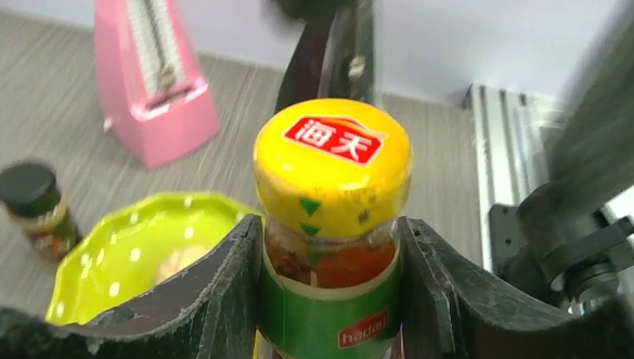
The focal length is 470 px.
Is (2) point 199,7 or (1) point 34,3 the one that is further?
(1) point 34,3

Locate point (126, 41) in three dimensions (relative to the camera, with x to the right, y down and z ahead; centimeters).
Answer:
(-16.6, -12.1, 41.7)

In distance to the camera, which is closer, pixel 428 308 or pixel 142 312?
pixel 142 312

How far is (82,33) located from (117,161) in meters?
0.232

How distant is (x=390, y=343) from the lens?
0.126m

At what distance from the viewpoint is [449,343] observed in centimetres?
8.1

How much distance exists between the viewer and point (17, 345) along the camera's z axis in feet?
0.116

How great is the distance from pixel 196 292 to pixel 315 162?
0.033 meters

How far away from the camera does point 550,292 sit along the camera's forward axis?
0.375 metres

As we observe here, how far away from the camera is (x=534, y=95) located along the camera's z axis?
64.7 cm

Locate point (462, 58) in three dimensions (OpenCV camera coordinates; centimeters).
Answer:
(19.8, -16.5, 62.1)

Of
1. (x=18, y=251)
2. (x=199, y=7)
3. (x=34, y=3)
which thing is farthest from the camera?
(x=34, y=3)

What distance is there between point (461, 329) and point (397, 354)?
0.209 feet

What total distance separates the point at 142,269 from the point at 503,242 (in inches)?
13.81

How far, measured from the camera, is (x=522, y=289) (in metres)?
0.403

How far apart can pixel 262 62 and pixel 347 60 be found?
23.0 cm

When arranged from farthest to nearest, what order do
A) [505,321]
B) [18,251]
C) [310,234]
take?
[18,251] → [310,234] → [505,321]

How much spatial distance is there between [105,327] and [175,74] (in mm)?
432

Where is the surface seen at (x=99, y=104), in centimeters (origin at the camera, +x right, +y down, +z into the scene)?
(-24.7, -8.6, 54.7)

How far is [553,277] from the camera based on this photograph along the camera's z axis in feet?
1.129

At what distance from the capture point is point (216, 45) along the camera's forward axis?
667mm

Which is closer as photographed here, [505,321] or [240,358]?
[505,321]

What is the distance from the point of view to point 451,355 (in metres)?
0.080
